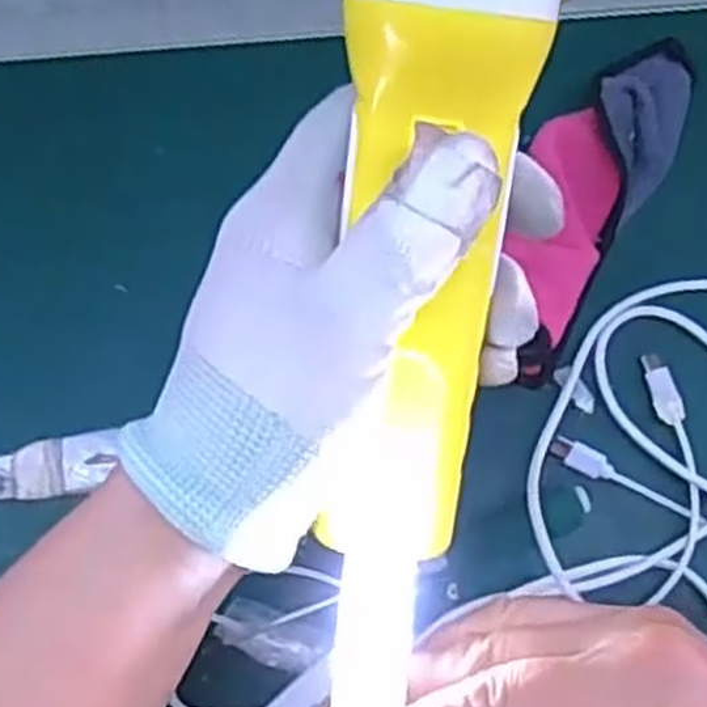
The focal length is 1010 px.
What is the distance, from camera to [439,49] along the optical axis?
0.247m

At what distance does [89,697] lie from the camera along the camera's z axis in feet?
0.841

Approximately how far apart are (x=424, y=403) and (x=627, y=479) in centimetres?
14.8

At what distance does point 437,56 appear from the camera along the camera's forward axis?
0.811 feet

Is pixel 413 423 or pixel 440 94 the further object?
pixel 413 423

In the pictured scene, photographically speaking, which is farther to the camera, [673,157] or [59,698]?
[673,157]

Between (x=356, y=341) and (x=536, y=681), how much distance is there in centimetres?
9.4

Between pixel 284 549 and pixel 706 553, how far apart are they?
0.187 meters

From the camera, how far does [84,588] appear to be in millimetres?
258

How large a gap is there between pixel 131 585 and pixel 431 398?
0.304 feet

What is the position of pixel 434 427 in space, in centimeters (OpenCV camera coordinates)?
(2.3, 2.1, 28.0)

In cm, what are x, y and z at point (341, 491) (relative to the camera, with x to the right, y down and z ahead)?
(-0.3, 3.9, 28.3)

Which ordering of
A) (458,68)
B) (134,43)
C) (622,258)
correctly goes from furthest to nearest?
(134,43) → (622,258) → (458,68)

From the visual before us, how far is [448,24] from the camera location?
9.62 inches

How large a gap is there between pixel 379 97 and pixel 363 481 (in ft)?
0.342

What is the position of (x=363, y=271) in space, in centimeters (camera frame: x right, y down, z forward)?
(0.2, -1.9, 24.1)

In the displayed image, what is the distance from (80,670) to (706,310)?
0.924ft

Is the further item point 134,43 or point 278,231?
point 134,43

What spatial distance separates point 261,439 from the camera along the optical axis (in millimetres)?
245

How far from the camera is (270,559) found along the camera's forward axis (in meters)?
0.285

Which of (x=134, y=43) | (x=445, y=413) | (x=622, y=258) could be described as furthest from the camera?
(x=134, y=43)

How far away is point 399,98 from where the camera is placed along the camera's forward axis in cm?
25.2

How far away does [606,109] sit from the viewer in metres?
0.408
